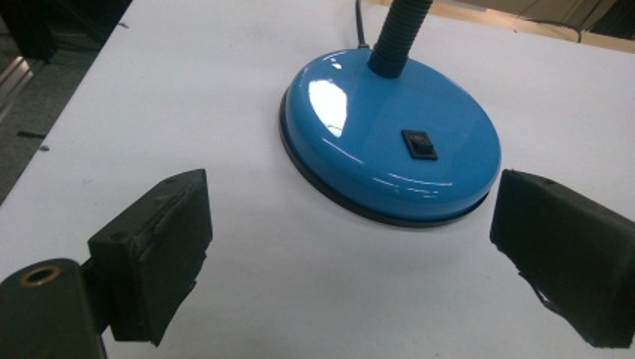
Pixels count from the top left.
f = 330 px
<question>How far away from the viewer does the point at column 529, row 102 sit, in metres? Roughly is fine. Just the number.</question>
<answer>0.29</answer>
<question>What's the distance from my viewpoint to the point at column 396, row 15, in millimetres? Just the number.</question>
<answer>192</answer>
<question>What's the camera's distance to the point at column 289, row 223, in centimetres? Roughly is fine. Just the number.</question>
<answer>16</answer>
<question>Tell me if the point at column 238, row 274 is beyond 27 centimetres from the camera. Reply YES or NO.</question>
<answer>NO</answer>
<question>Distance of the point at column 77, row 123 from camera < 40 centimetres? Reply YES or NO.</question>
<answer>YES</answer>
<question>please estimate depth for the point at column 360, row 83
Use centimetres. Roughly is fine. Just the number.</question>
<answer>21</answer>
